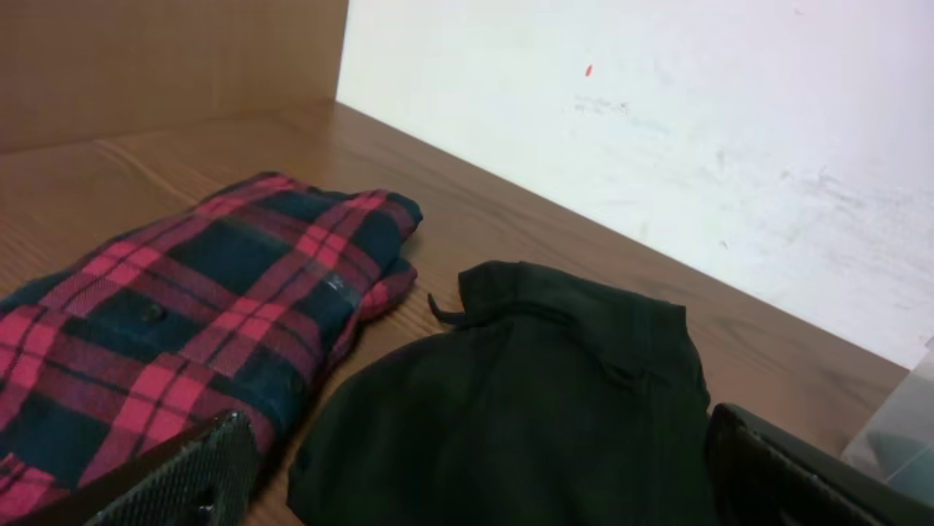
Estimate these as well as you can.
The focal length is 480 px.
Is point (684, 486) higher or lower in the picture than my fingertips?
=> Lower.
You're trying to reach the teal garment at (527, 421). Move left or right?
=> Right.
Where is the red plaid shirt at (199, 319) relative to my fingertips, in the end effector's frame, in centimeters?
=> 13.8 centimeters left, 5.9 centimeters down, 13.3 centimeters forward.
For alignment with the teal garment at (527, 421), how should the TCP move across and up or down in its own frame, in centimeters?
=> 3.1 centimeters right, 11.3 centimeters down.
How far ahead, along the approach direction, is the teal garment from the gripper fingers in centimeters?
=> 11.8 centimeters.
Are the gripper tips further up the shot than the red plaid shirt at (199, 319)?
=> No.
